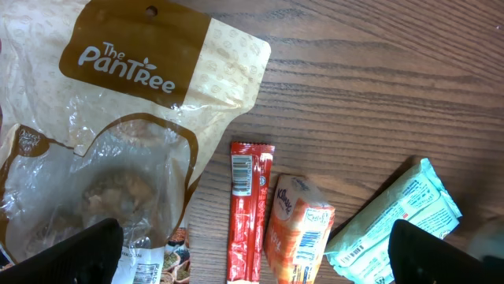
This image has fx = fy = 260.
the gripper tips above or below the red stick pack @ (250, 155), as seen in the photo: Below.
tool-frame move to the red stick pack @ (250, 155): Left by 1 mm / down by 22 mm / forward by 101 mm.
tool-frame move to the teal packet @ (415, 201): Right by 144 mm / down by 73 mm / forward by 108 mm.
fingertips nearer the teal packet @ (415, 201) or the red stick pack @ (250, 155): The red stick pack.
